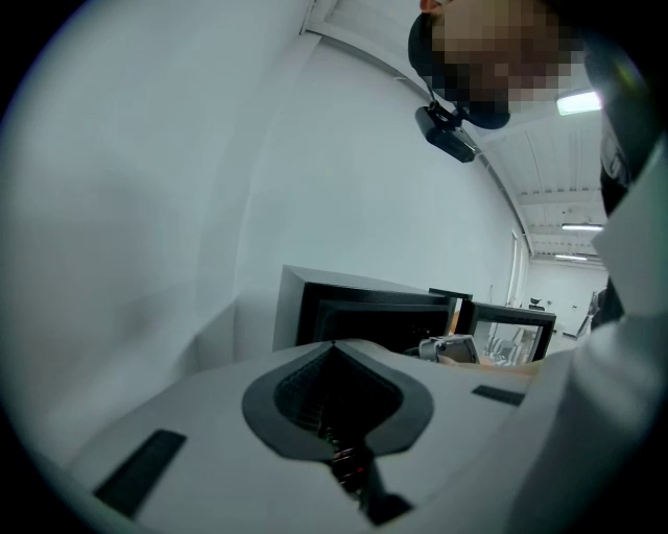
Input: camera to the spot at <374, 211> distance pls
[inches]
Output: 29.4 inches
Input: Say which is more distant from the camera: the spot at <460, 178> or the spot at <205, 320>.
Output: the spot at <460, 178>
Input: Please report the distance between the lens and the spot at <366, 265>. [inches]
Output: 29.9 inches
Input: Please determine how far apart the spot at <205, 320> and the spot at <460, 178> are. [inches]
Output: 76.8 inches
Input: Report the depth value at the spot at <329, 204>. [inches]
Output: 26.2 inches
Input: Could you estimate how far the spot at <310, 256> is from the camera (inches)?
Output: 25.8 inches
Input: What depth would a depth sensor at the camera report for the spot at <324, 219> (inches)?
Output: 26.1 inches
